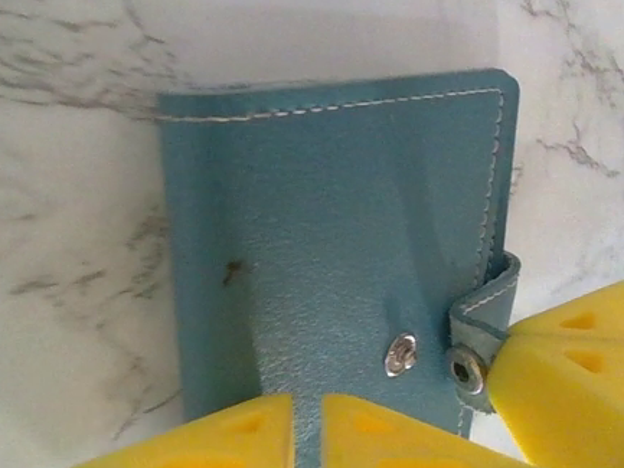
Is the spot at (434,415) more than 2 inches from where the picture was taken? Write 1 for yes and 0 for no.
=> 1
In this picture, how far from the camera is the spot at (300,408)?
=> As far as I can tell, the spot at (300,408) is 3.8 inches from the camera.
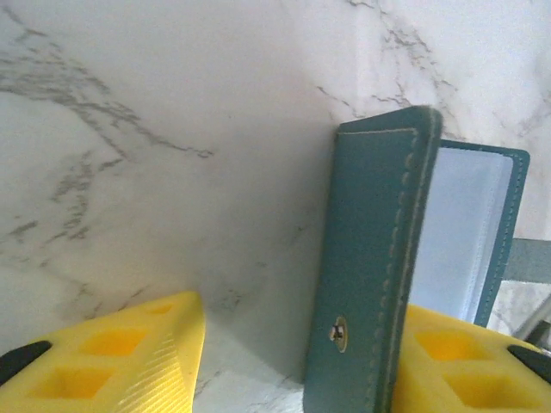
Is the spot at (307,74) more than 6 inches from where the picture was taken? Write 1 for yes and 0 for no.
=> 0
In this picture, how far from the camera is the spot at (483,163)?
=> As far as I can tell, the spot at (483,163) is 5.0 inches from the camera.
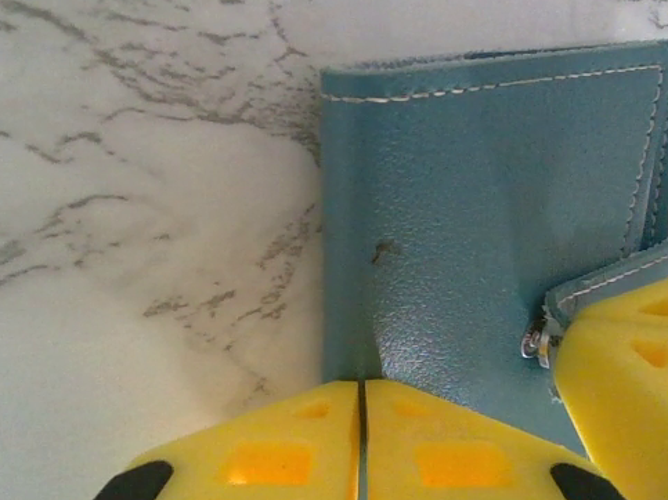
Is the spot at (183,83) more than 6 inches from where the picture was taken? Write 1 for yes and 0 for no.
=> 0
In this picture, how far from the camera is the spot at (465,402)?
=> As far as I can tell, the spot at (465,402) is 4.1 inches from the camera.
